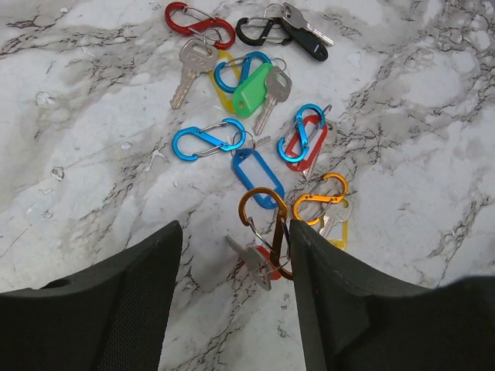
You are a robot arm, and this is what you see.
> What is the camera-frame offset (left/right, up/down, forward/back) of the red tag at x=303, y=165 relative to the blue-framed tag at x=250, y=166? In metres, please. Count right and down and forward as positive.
0.040, -0.002, 0.014
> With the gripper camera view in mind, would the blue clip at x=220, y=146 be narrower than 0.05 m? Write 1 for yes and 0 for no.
1
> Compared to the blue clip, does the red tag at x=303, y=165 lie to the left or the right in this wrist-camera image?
right
